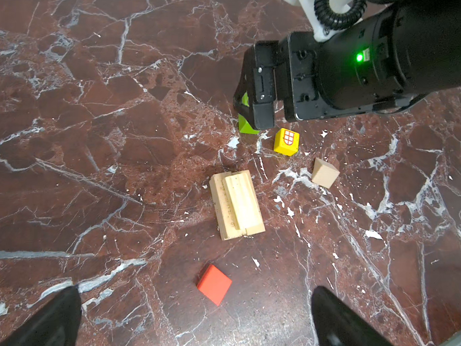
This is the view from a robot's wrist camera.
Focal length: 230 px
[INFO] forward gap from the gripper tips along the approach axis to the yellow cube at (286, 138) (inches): 10.1
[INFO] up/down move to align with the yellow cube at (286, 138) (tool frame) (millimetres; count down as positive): 23
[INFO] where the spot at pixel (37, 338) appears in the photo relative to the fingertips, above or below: below
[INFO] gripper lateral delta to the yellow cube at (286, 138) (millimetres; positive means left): -134
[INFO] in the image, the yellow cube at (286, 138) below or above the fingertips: above
